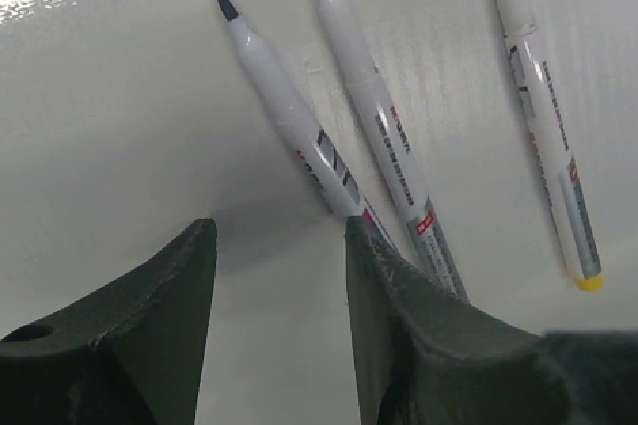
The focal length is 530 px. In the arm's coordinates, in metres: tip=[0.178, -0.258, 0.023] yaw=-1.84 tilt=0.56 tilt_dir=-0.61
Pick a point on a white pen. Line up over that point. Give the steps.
White pen: pixel (524, 38)
Where the gripper would land: (275, 213)
Offset right in the image ≈ 0.071 m
Offset up in the image ≈ 0.051 m
Image right, in the arm's axes = (cos(yaw), sin(yaw)) = (cos(-1.84), sin(-1.84)) = (-0.266, -0.964)
Image up, in the arm's axes = (-sin(yaw), cos(yaw)) = (0.964, -0.266)
Move = offset right × image right + offset up × image up = 0.071 × (-0.266, -0.964) + 0.051 × (0.964, -0.266) = (0.030, -0.082) m
Target = tip + move = (0.178, -0.258) + (0.030, -0.082) = (0.208, -0.340) m
Distance to move = √(0.030² + (-0.082)²) = 0.087 m
Already lined up (within 0.02 m)? 0.087 ≥ 0.02, so no
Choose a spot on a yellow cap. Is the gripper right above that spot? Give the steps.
Yellow cap: pixel (588, 284)
Where the gripper would land: (275, 213)
Offset right in the image ≈ 0.109 m
Offset up in the image ≈ -0.035 m
Image right, in the arm's axes = (cos(yaw), sin(yaw)) = (cos(-1.84), sin(-1.84)) = (-0.266, -0.964)
Image up, in the arm's axes = (-sin(yaw), cos(yaw)) = (0.964, -0.266)
Move = offset right × image right + offset up × image up = 0.109 × (-0.266, -0.964) + (-0.035) × (0.964, -0.266) = (-0.063, -0.096) m
Target = tip + move = (0.178, -0.258) + (-0.063, -0.096) = (0.115, -0.354) m
Distance to move = √((-0.063)² + (-0.096)²) = 0.115 m
Lined up (within 0.02 m)? 0.115 ≥ 0.02, so no
